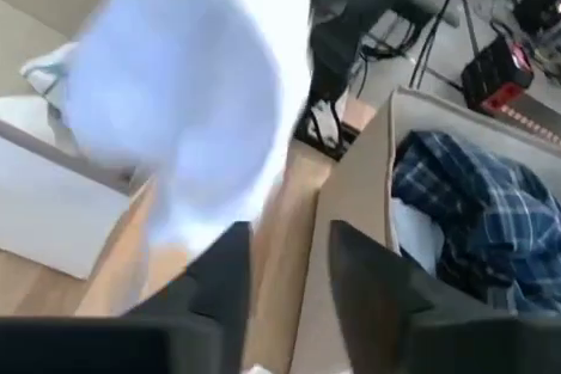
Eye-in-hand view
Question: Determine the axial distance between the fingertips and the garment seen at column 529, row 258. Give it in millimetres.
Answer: The garment seen at column 529, row 258: 190 millimetres.

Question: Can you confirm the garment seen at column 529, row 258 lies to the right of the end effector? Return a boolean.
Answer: true

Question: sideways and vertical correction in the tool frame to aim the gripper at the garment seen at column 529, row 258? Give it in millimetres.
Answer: Move 233 millimetres right and 132 millimetres down.

